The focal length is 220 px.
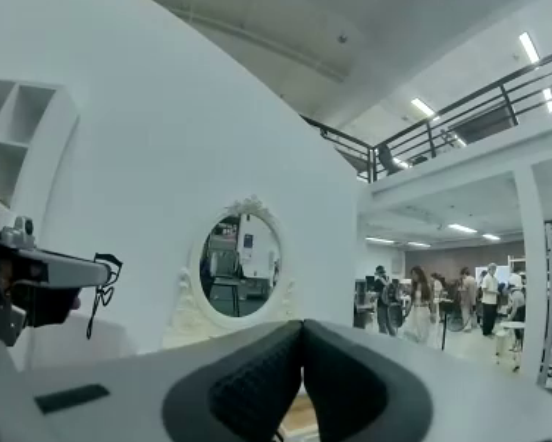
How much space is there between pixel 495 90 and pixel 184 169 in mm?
4227

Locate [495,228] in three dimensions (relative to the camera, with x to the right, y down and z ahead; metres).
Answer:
(5.724, 0.240, 4.236)

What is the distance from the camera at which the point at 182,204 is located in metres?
1.11

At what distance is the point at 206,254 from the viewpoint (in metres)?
1.14

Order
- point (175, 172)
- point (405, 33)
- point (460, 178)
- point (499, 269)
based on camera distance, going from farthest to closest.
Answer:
point (499, 269), point (405, 33), point (460, 178), point (175, 172)

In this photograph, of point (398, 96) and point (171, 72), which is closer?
point (171, 72)

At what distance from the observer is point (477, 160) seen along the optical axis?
6.614ft

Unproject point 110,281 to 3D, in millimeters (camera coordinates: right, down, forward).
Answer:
(-781, 282, 929)

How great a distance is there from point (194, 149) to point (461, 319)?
6.20m

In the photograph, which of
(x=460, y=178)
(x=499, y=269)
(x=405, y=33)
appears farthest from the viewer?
(x=499, y=269)

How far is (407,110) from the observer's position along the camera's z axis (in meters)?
4.97

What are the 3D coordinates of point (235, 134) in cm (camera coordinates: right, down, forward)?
(-24.8, -51.4, 127.9)

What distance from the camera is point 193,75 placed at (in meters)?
1.21

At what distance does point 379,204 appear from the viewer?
3602 millimetres

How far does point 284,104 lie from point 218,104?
0.48 meters

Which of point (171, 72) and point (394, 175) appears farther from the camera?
point (394, 175)

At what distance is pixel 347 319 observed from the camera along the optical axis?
1448 millimetres

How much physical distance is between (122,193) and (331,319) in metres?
1.41

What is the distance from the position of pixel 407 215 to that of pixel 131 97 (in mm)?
4614

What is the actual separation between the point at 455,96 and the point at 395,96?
1.54 m

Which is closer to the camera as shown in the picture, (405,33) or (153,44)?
(153,44)

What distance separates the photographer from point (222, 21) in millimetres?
3850

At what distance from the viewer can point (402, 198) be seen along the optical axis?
312.5cm
